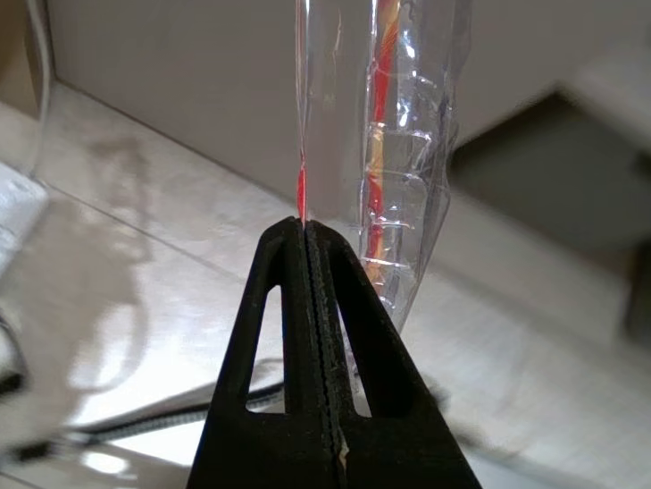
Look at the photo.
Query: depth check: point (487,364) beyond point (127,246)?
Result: yep
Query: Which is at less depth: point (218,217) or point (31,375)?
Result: point (31,375)
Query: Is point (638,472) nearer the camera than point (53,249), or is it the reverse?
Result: point (53,249)
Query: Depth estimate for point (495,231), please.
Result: 90.3cm
